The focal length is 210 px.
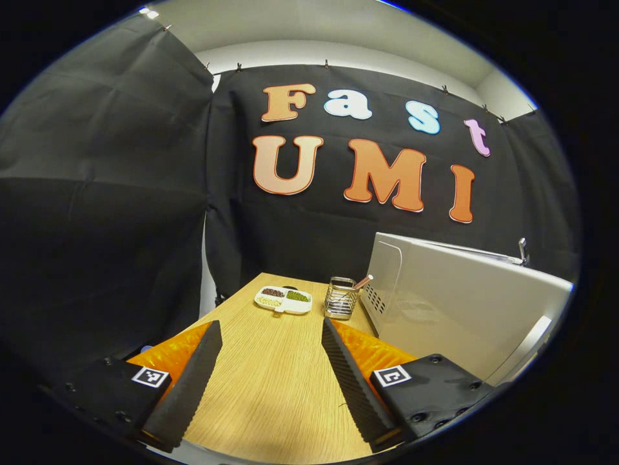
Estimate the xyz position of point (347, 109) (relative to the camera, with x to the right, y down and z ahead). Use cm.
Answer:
(20.9, -64.4, 79.9)

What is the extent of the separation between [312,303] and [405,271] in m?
0.306

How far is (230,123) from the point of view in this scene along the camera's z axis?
2.759 ft

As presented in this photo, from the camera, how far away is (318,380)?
0.243 meters

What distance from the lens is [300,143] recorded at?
0.823 m

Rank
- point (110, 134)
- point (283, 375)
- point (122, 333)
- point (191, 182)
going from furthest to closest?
point (191, 182) > point (122, 333) > point (110, 134) > point (283, 375)

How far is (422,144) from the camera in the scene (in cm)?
76.9

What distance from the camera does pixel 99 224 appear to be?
1.112ft

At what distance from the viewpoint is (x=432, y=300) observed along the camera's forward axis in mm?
273

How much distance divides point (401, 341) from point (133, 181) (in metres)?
0.839

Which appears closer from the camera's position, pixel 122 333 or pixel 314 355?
pixel 314 355

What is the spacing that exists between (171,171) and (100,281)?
0.520 metres

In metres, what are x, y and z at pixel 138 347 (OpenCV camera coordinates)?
(-0.605, 0.497, 0.449)

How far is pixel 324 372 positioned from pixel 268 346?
0.117 metres

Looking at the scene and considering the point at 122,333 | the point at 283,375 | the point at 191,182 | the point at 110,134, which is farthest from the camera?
the point at 191,182

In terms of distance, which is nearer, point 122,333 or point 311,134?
point 122,333

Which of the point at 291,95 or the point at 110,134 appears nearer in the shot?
the point at 110,134

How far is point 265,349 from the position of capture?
1.007 feet

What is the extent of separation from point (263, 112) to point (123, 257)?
3.050ft

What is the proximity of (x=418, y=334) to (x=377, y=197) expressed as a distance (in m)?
0.644

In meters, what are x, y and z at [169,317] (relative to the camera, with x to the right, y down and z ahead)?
(-0.562, 0.409, 0.644)

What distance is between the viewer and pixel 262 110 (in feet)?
2.726

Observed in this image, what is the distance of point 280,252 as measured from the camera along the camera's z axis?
882mm
